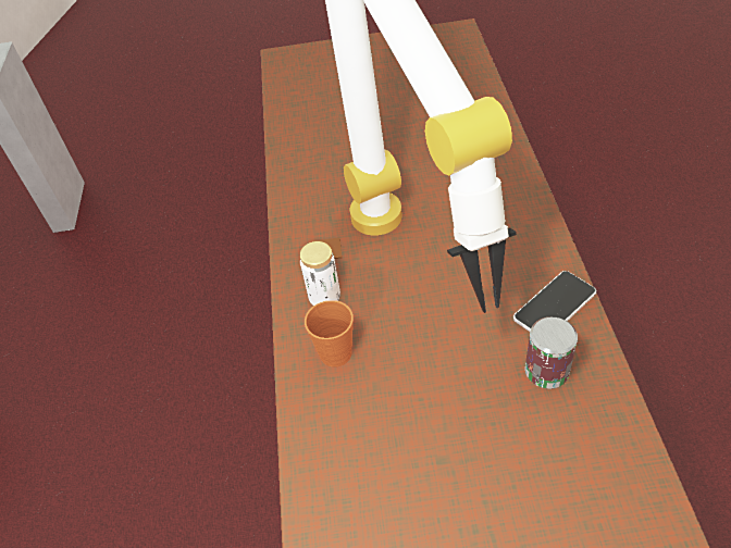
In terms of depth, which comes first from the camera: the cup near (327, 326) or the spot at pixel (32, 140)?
The cup near (327, 326).
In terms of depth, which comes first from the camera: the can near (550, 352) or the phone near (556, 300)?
The can.
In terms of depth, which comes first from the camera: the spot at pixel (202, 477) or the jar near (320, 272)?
The jar near (320, 272).
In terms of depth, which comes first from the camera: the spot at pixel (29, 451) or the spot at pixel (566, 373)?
The spot at pixel (566, 373).
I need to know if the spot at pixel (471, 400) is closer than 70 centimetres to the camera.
No.
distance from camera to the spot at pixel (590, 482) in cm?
107 centimetres.
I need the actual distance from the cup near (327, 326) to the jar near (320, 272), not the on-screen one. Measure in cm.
10 centimetres.
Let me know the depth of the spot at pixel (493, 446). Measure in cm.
112 centimetres.
